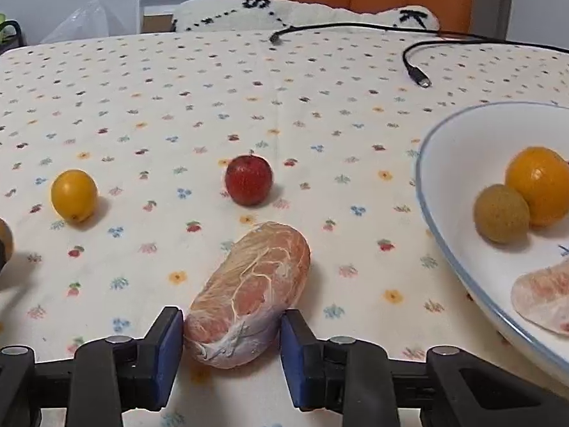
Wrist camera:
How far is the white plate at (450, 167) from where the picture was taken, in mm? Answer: Estimated at 207 mm.
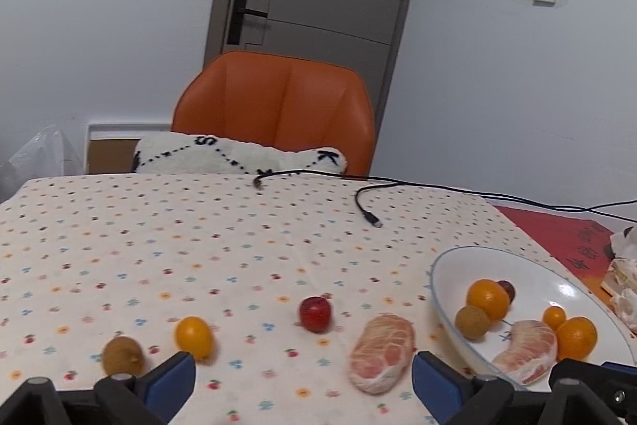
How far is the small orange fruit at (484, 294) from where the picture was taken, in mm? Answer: Estimated at 287 mm.
